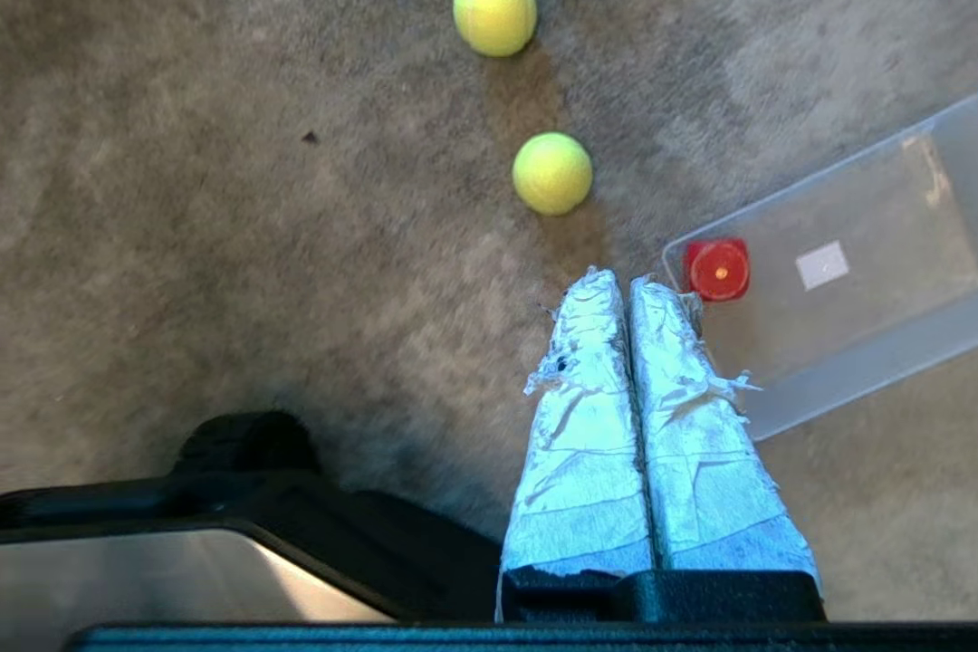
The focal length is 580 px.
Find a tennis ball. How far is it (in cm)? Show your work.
Position in the image: (553, 164)
Edge pixels: (524, 201), (581, 144)
Span in pixels = sqrt((581 - 524)**2 + (201 - 144)**2) = 81 px
Physical span ~ 6.4 cm
Distance from the camera = focal length * physical span / span in pixels = 580 * 6.4 / 81 = 45.8 cm
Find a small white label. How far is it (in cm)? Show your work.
Position in the image: (822, 265)
Edge pixels: (801, 274), (844, 256)
Span in pixels = sqrt((844 - 801)**2 + (274 - 256)**2) = 47 px
Physical span ~ 4.1 cm
Distance from the camera = focal length * physical span / span in pixels = 580 * 4.1 / 47 = 50.6 cm
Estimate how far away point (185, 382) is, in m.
0.581
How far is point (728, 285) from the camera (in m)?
0.480
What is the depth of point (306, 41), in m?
0.511
